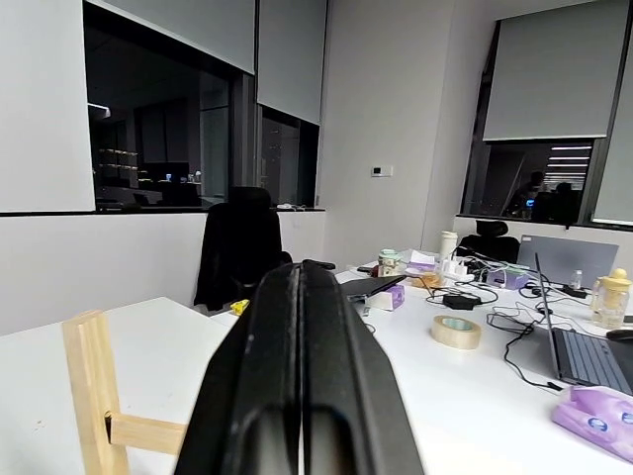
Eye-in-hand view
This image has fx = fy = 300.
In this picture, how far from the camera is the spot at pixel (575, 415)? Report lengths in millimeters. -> 480 mm from the camera.
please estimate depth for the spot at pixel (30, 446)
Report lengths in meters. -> About 0.401 m.
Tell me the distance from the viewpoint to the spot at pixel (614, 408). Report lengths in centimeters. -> 44.8 cm.
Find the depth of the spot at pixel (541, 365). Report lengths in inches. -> Somewhere near 27.0 in.
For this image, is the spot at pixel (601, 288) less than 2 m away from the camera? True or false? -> true
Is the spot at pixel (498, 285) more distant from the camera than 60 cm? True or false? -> true
